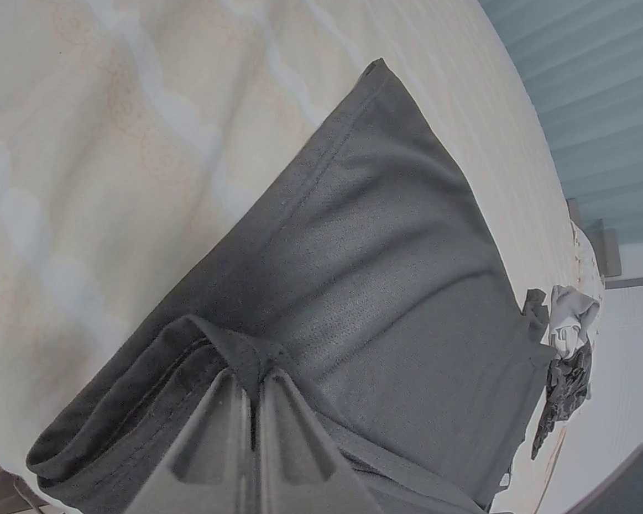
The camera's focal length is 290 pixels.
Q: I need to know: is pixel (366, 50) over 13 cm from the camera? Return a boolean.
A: true
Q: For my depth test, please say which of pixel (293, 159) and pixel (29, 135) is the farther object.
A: pixel (293, 159)
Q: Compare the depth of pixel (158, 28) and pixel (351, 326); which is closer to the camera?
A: pixel (158, 28)
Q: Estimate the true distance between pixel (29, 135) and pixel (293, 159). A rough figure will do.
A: 12 cm
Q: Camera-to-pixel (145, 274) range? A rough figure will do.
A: 9 cm
